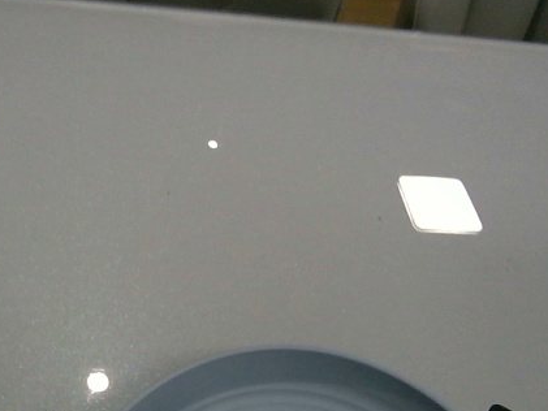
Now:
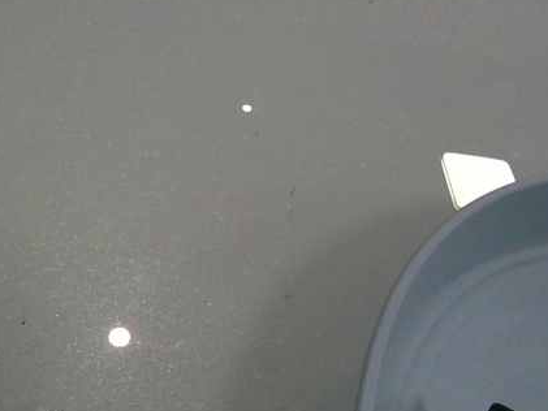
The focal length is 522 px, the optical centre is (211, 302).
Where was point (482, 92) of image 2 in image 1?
[237, 266]
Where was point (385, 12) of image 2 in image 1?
[181, 205]
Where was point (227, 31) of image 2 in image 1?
[62, 241]
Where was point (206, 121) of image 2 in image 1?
[38, 318]
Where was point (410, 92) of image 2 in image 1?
[184, 274]
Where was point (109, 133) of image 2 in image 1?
out of view
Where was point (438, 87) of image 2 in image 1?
[205, 266]
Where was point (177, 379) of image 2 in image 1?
out of view
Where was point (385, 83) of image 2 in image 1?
[168, 269]
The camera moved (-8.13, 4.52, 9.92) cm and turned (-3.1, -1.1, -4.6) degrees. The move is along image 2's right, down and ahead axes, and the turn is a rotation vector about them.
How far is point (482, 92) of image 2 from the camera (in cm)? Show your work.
In image 1: (237, 266)
Lens distortion: small
With the camera's turn undone = (237, 266) rotated by (3.1, 1.1, 4.6) degrees = (251, 240)
Disparity in x = 251 - 482 = -231 px
Pixels from centre = 251 - 211 = 40 px
Depth = (focal length * move right - pixels from centre * move ahead) / disparity = (522 * (-8.13) - 40 * 9.92) / (-231) = (-4243.86 - 396.8) / (-231) = -4640.66 / (-231) = 20.1 cm
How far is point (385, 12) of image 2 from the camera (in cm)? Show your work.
In image 1: (181, 205)
Lens distortion: small
With the camera's turn undone = (181, 205) rotated by (3.1, 1.1, 4.6) degrees = (200, 174)
Disparity in x = 200 - 385 = -185 px
Pixels from centre = 200 - 211 = -11 px
Depth = (focal length * move right - pixels from centre * move ahead) / disparity = (522 * (-8.13) - (-11) * 9.92) / (-185) = (-4243.86 - (-109.12)) / (-185) = -4134.74 / (-185) = 22.3 cm
